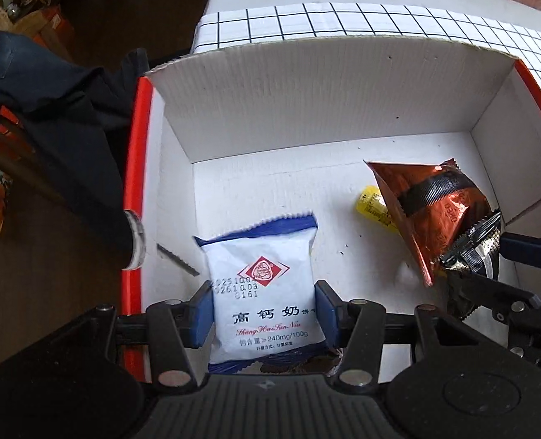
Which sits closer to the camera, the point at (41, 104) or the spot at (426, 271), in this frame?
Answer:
The spot at (426, 271).
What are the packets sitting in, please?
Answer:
An open white box with red edges.
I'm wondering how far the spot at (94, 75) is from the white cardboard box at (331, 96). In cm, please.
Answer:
57 centimetres.
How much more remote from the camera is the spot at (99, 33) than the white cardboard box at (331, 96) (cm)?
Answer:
134 centimetres.
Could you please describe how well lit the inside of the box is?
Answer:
The inside of the box is fairly evenly lit, with soft shadows, and its contents are easy to see.
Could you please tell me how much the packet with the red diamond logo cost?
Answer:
Sorry, the photo can't show that.
